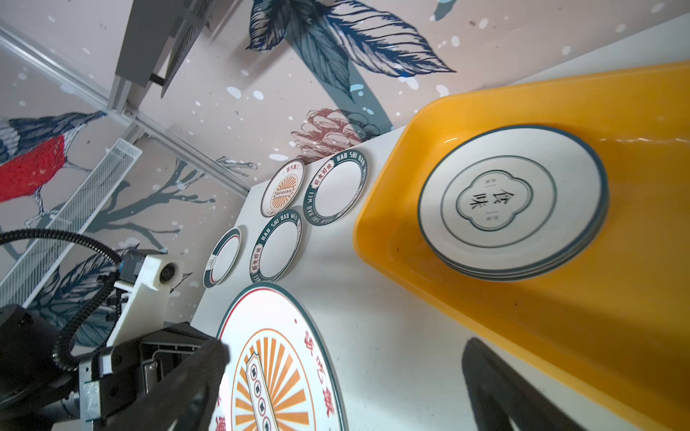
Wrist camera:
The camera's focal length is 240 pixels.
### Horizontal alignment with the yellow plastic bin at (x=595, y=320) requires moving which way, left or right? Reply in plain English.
Horizontally, the yellow plastic bin is offset from the gripper to the right.

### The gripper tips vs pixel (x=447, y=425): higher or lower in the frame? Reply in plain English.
The gripper tips are higher in the frame.

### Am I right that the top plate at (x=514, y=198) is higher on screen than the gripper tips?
Yes.

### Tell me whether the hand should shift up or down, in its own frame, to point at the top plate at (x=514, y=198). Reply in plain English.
In the gripper's frame, the vertical direction toward the top plate at (x=514, y=198) is down.

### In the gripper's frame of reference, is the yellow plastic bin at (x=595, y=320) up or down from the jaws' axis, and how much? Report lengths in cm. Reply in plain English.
The up/down offset of the yellow plastic bin at (x=595, y=320) from the tool axis, in gripper coordinates, is 8.0 cm down.

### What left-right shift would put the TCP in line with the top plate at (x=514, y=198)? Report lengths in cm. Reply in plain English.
Compared with the fingertips, the top plate at (x=514, y=198) sits off to the side by 19.0 cm to the right.

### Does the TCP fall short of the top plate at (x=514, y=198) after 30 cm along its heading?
no

